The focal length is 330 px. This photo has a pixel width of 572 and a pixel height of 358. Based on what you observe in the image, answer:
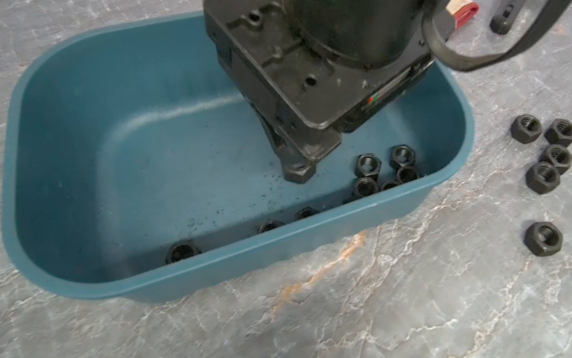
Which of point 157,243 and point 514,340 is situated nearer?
point 514,340

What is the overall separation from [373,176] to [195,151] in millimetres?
133

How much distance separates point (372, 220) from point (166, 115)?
0.180 meters

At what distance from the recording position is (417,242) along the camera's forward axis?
21.5 centimetres

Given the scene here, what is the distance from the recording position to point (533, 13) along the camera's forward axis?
331 millimetres

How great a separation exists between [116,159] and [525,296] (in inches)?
11.74

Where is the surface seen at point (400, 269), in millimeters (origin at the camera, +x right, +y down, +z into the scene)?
(77, 57, 207)

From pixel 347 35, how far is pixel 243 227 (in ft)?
0.478

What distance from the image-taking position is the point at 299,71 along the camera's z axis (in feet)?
0.423

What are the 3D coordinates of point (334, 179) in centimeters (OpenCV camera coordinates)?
(3.8, 0.1, 24.3)

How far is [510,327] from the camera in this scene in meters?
0.180

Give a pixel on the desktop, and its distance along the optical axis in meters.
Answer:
[337,346], 0.189 meters

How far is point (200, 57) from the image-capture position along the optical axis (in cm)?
26.1

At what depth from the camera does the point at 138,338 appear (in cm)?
20.5

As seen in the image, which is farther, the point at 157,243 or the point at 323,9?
the point at 157,243

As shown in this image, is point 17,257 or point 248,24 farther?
point 17,257

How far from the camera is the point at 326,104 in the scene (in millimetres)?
125

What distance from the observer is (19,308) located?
8.74 inches
